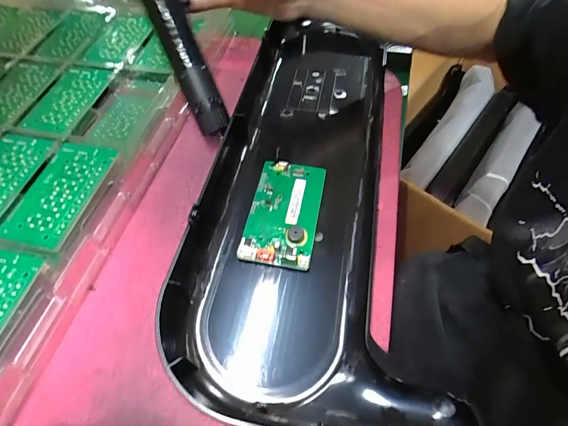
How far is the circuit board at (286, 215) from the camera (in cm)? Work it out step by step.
Edges: (287, 161), (268, 265)
Actual size ≈ 9.3 cm
Size in the image = sqrt((287 - 268)^2 + (265 - 161)^2) = 106 px
Focal length ≈ 350 px
Depth = focal length * actual size / size in the image = 350 * 9.3 / 106 = 30.7 cm
